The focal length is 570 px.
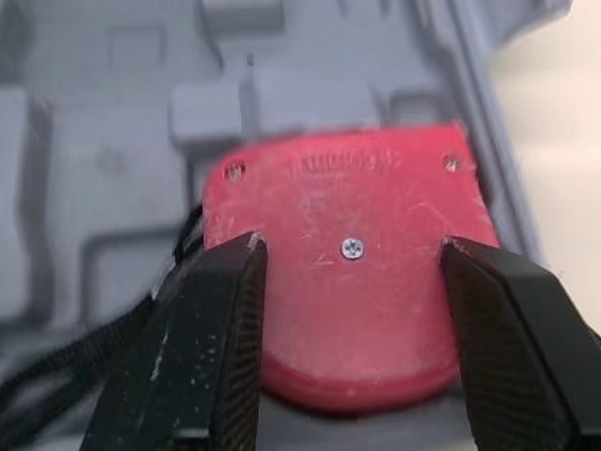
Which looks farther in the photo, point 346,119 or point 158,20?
point 158,20

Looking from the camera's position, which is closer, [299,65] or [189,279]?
[189,279]

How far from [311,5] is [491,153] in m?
0.063

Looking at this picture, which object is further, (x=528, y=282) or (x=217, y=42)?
(x=217, y=42)

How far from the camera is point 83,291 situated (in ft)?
0.390

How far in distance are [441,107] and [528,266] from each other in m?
0.068

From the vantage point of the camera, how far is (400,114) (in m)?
0.138

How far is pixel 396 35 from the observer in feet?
0.476

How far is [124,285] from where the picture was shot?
121 millimetres

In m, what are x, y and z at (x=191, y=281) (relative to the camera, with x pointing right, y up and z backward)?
(-0.014, -0.007, -0.073)

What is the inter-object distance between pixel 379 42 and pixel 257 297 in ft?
0.279

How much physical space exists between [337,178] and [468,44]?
4.8cm

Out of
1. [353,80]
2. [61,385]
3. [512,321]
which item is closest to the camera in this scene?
[512,321]

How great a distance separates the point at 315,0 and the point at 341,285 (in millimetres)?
85

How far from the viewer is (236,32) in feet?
0.458

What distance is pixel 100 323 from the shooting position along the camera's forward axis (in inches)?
4.62

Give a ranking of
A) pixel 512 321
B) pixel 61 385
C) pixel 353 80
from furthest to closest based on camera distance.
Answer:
1. pixel 353 80
2. pixel 61 385
3. pixel 512 321

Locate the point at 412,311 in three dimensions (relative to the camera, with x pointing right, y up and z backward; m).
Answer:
(0.019, -0.015, -0.098)

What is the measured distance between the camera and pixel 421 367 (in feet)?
0.315

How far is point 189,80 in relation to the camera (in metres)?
0.141

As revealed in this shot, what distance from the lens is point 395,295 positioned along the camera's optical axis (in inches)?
3.89

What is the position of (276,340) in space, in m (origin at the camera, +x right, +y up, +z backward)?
(-0.004, -0.020, -0.098)

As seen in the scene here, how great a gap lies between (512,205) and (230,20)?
0.079 metres
